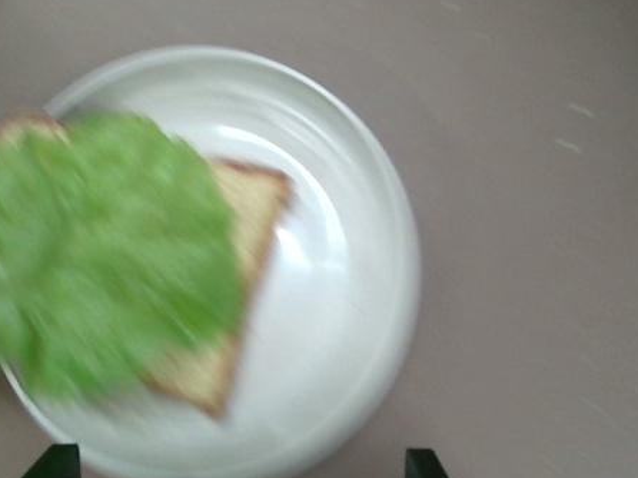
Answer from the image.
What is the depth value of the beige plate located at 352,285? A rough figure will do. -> 26 cm.
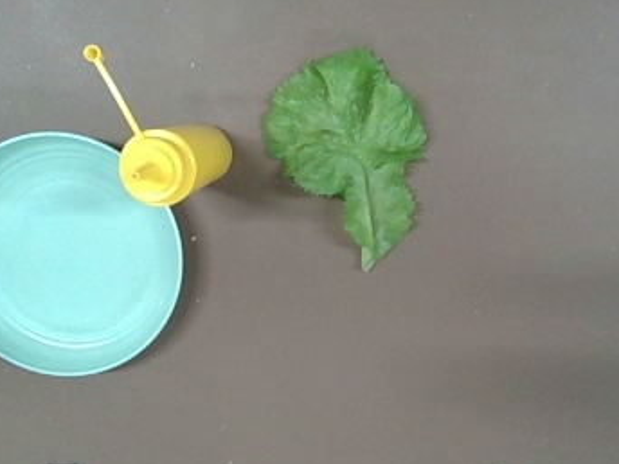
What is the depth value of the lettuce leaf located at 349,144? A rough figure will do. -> 54 cm.
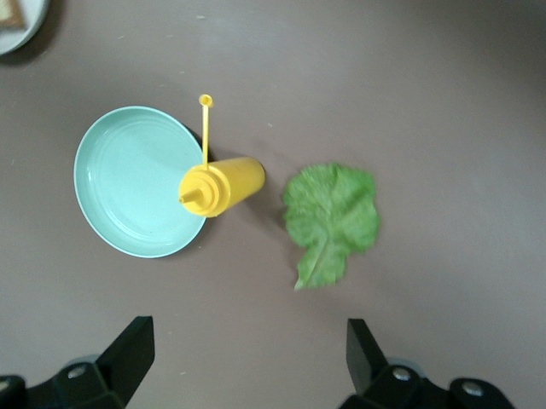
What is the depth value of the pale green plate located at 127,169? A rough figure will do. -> 45 cm.
